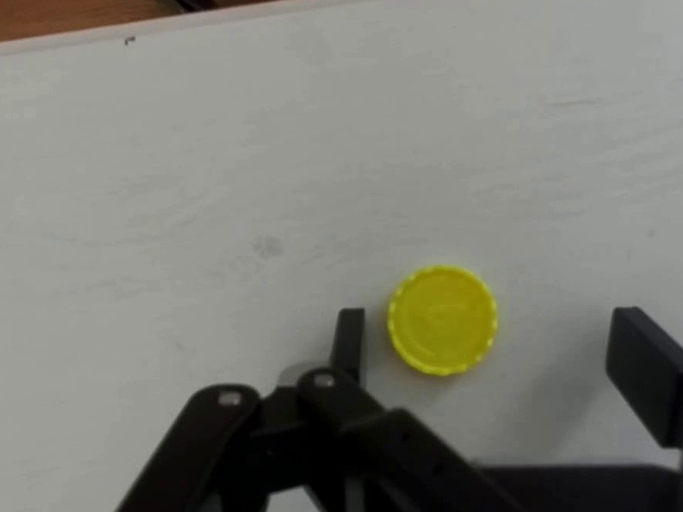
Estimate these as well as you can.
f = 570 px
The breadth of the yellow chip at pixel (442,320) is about 32 mm.
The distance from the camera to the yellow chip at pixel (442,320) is 164 mm.
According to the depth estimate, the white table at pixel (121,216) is 163 mm from the camera.
